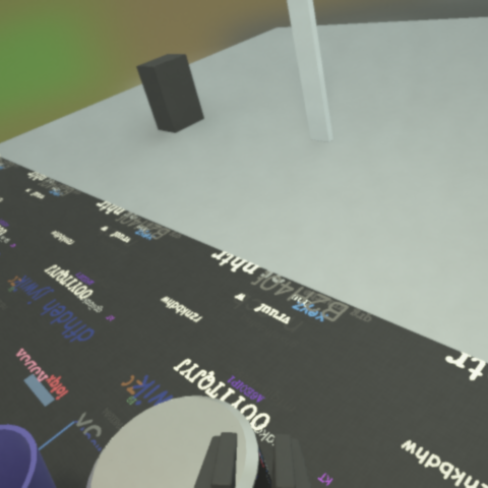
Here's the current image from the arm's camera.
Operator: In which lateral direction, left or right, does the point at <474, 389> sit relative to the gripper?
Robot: Right
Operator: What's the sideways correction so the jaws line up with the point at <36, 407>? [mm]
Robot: Left by 184 millimetres
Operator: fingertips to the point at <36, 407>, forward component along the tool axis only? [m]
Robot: 0.243 metres
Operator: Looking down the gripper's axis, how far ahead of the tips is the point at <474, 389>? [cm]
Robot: 17.4 centimetres
